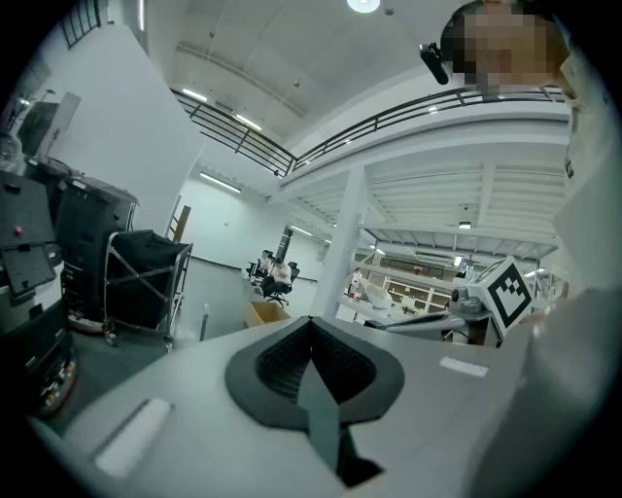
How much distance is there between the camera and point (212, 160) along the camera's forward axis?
2.601m

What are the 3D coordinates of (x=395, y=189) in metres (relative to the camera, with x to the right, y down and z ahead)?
(1.391, -0.947, 2.138)

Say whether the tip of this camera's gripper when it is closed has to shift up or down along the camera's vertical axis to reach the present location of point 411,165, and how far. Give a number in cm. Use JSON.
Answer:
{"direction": "up", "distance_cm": 101.8}

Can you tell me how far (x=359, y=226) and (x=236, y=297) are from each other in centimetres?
224.5

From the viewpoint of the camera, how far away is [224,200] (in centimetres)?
374.8

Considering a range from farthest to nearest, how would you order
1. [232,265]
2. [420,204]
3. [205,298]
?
1. [232,265]
2. [420,204]
3. [205,298]

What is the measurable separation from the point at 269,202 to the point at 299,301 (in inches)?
120.30

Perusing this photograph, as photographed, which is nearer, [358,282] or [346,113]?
[358,282]

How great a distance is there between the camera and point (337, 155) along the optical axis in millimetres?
2014

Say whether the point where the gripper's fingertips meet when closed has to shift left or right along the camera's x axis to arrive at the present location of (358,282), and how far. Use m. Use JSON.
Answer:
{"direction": "right", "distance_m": 0.501}

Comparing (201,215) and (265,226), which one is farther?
(265,226)

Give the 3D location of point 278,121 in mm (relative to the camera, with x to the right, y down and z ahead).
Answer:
(-1217, -4748, 4487)

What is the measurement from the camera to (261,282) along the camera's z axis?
3188 mm

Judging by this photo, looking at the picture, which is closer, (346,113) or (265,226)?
(346,113)

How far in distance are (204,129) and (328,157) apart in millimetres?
2930

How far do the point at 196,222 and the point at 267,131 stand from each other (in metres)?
4.417

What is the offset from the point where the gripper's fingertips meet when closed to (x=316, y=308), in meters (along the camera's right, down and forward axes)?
(0.054, 0.629, 1.421)

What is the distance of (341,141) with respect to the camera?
108.17 inches

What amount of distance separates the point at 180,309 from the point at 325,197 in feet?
11.439

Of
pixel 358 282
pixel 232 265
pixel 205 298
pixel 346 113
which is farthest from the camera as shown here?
pixel 232 265

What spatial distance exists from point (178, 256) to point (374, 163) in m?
2.126

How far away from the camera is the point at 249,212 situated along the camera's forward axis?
13.881 ft

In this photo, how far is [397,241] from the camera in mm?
1697

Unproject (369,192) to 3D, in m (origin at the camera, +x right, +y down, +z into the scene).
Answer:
(0.755, -0.697, 1.739)

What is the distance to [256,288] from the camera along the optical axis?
2939 mm

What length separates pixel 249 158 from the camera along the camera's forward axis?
3.043m

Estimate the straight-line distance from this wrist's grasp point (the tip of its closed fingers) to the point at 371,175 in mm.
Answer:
2078
